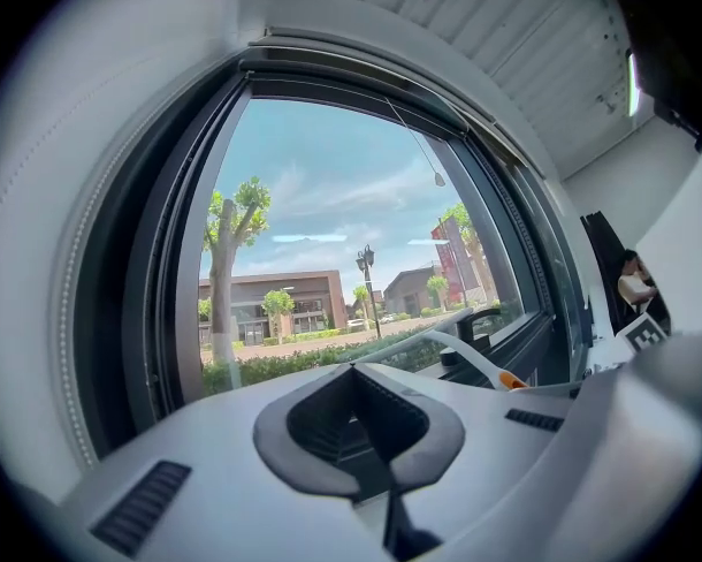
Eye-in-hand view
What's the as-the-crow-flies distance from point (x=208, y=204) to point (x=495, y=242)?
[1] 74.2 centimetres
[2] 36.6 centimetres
1

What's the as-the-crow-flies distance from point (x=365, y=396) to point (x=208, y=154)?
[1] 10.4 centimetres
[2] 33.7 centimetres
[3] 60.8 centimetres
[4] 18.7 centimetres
2

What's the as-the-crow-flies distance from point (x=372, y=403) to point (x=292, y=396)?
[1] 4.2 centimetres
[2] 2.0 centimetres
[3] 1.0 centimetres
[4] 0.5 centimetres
1

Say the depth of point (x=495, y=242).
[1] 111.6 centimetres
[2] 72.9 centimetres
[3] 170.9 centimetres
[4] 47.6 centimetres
4

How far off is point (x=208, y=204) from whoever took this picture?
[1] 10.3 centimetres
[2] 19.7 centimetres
2

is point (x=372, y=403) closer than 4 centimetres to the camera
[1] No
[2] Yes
1

